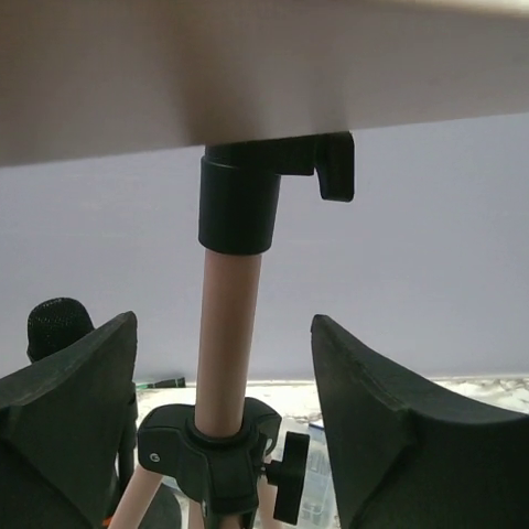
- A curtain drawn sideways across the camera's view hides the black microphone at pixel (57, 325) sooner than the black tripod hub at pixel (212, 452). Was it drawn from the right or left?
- Left.
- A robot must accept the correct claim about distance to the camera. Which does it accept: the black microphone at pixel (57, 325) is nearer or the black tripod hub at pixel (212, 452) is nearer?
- The black tripod hub is nearer.
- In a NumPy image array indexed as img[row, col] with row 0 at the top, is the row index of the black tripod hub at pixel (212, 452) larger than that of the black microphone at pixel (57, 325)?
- Yes.
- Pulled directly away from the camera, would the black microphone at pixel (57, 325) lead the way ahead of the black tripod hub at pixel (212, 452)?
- Yes.
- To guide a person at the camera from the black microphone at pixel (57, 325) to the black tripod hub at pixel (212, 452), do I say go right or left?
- Right.
